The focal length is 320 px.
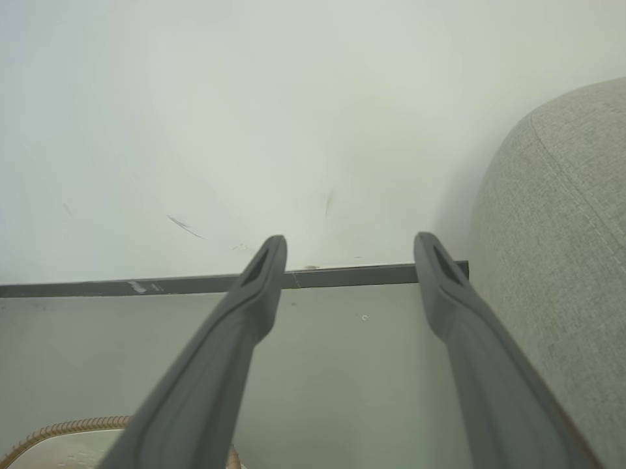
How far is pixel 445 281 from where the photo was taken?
0.280ft

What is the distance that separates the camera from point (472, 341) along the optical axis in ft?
0.229

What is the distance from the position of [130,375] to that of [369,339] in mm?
411

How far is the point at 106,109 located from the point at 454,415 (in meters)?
0.575

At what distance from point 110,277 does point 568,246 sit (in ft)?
2.571

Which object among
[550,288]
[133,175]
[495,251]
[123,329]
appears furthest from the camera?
[123,329]

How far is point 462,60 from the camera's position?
290 millimetres

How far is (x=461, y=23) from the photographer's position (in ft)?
0.885

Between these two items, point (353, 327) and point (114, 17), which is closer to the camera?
point (114, 17)

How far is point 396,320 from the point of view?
498mm

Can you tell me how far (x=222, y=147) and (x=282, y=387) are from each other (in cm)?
34.7

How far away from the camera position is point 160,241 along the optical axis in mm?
583

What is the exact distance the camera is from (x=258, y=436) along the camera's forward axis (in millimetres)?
429

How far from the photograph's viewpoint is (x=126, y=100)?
0.391m

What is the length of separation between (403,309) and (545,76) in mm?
361

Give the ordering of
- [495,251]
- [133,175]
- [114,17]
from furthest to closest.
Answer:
[133,175], [114,17], [495,251]

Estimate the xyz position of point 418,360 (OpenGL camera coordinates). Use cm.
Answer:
(14.9, -17.8, -44.2)

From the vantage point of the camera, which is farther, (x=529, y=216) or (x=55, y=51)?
(x=55, y=51)

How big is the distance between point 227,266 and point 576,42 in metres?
0.571

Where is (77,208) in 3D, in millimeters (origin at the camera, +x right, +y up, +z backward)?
(-394, 45, -553)

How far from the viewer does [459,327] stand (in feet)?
0.246

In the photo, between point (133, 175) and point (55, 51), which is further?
point (133, 175)

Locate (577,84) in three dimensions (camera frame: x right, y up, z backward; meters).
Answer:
(0.253, 0.144, -0.281)
